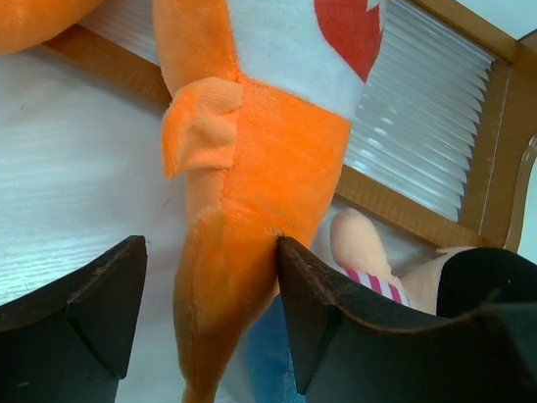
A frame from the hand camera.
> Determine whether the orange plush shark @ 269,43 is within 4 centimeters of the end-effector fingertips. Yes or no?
no
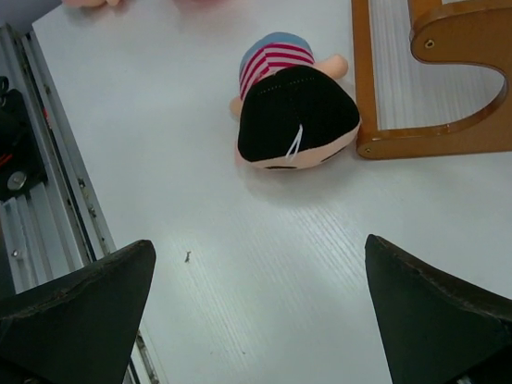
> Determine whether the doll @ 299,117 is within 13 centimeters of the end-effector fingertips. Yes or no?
no
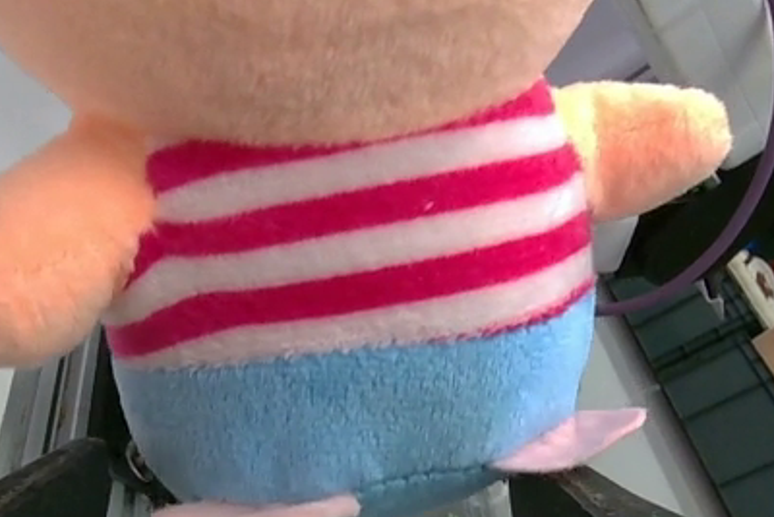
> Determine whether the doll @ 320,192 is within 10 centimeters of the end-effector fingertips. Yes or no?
yes
